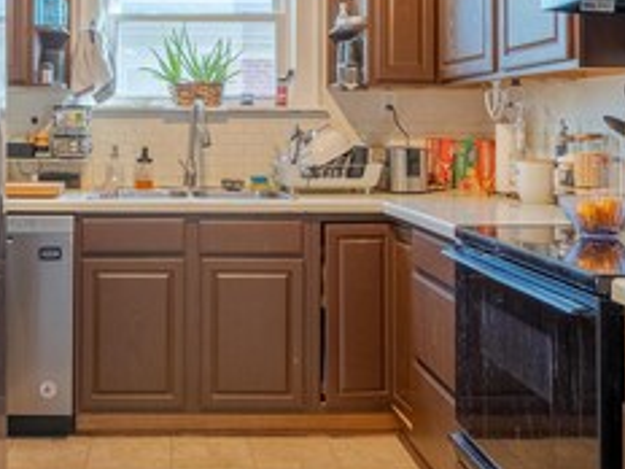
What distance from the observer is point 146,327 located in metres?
3.11

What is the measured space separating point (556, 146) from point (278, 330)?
1313 mm

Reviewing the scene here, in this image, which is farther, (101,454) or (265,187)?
(265,187)

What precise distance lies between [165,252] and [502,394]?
4.80ft

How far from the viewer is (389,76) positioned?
355 centimetres

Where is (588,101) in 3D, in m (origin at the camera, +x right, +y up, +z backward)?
(1.01, 0.52, -3.19)

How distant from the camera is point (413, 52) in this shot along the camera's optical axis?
3549mm

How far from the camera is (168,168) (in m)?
3.77

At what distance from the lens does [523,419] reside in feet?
6.51

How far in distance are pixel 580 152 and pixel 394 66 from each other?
2.83 ft

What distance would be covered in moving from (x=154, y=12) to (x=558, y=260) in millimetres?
2612

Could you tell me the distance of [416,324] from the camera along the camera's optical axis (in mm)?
3013

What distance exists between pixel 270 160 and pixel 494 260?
188 centimetres

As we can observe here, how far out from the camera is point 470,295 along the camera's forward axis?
7.53 ft

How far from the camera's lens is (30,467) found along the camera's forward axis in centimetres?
282

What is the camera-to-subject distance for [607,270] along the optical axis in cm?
168

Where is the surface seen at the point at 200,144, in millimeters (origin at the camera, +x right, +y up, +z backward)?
(-541, 433, -3715)

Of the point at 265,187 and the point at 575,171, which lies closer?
the point at 575,171

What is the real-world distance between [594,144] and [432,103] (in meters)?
0.92

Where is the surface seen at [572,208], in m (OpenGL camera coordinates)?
(0.69, 0.08, -2.33)
